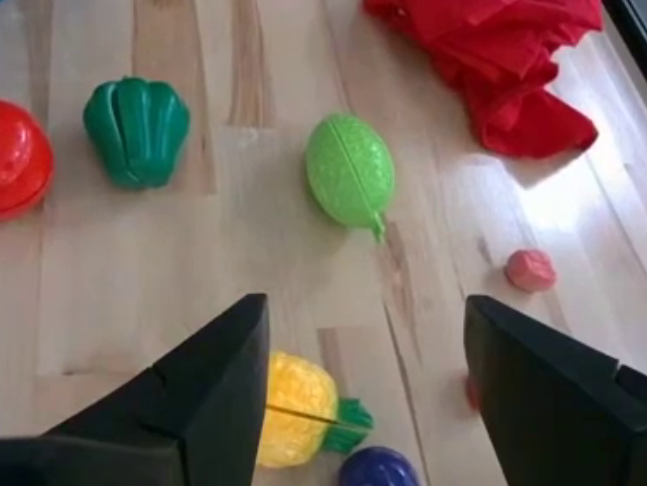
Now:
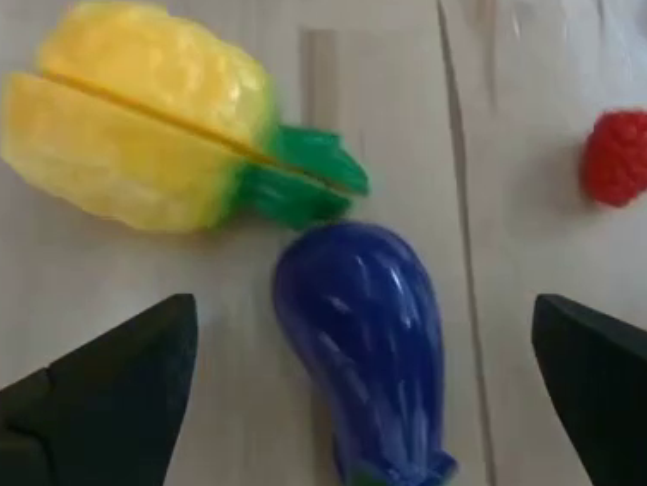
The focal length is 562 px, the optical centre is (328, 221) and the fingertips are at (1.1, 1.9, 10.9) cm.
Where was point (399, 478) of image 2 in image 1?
out of view
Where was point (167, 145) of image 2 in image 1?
[300, 427]
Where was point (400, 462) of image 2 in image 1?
out of view
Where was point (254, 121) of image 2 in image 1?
[332, 406]
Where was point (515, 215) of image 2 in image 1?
[440, 426]
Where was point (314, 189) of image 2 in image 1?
[355, 433]
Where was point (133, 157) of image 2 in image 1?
[285, 436]
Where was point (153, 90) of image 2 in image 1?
[296, 402]
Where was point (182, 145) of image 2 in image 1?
[306, 425]
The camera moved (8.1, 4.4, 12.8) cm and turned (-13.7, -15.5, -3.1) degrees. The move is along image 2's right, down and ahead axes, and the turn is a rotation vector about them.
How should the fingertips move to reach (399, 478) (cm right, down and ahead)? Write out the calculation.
Same point in image 1: out of view, so can't triangulate
Depth ≈ 11.6 cm
Right of the camera = (x - centre x) × depth / focal length = (399 - 328) × 11.6 / 562 = 1.5 cm
Down from the camera = (y - centre y) × depth / focal length = (478 - 221) × 11.6 / 562 = 5.3 cm
From the fingertips = (right, down, depth) - fingertips = (1.5, 5.3, 11.6) - (1.1, 1.9, 10.9) = (0.4, 3.4, 0.7) cm
Would closing now pinch that exact spot? no
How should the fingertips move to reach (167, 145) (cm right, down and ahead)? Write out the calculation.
Same point in image 1: (300, 427)
Lens distortion: small
Without the rotation = (300, 427) rotated by (13.7, 15.5, 3.1) degrees = (445, 289)
Shift in x = 445 - 167 = 278 px
Pixels from centre = 445 - 328 = 117 px
Depth = (focal length × move right - pixels from centre × move ahead) / shift = (562 × 8.1 - 117 × 12.8) / 278 = (4552.2 - 1497.6) / 278 = 3054.6 / 278 = 11.0 cm
Right of the camera = (x - centre x) × depth / focal length = (167 - 328) × 11.0 / 562 = -3.2 cm
Down from the camera = (y - centre y) × depth / focal length = (145 - 221) × 11.0 / 562 = -1.5 cm
From the fingertips = (right, down, depth) - fingertips = (-3.2, -1.5, 11.0) - (1.1, 1.9, 10.9) = (-4.3, -3.4, 0.1) cm
Would closing now pinch that exact spot? no
